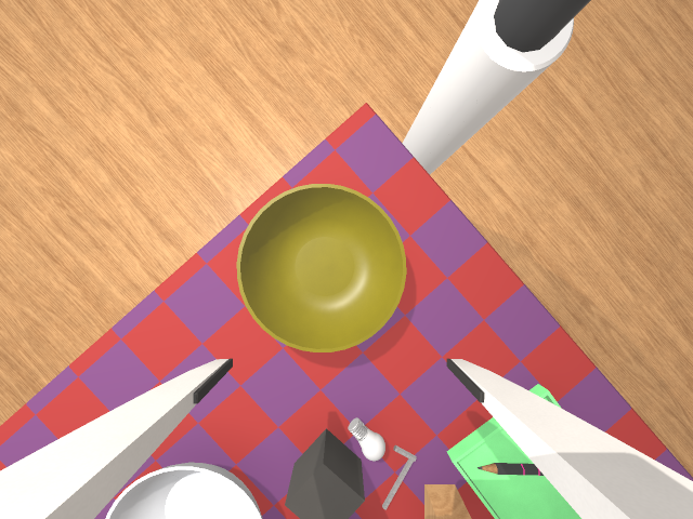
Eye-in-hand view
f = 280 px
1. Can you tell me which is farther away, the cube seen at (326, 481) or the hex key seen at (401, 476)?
The hex key
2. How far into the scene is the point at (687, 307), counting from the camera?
About 40.7 in
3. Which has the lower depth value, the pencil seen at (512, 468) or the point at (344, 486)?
The point at (344, 486)
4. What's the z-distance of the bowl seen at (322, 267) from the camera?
About 10.6 in
